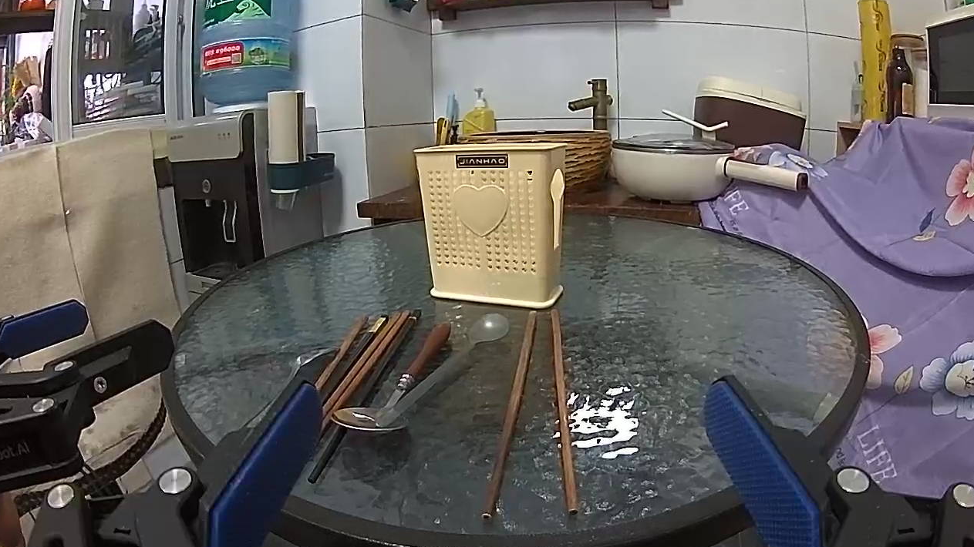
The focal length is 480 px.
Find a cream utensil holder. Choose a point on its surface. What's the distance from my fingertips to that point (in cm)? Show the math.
Where the fingertips would meet: pixel (514, 372), depth ≈ 12.9 cm
Cream utensil holder: pixel (491, 202), depth ≈ 44.9 cm
Forward = object depth − fingertip depth = 44.9 − 12.9 = 32.0 cm
Right of the fingertips ≈ -1.9 cm
Down from the fingertips ≈ -7.4 cm
Straight-line distance = √(forward² + right² + down²) = √(32.0² + (-1.9)² + (-7.4)²) = 32.9 cm
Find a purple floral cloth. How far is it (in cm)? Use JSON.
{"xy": [902, 206], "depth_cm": 67.9}
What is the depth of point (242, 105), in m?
1.018
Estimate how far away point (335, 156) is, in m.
1.195
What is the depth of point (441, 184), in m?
0.463
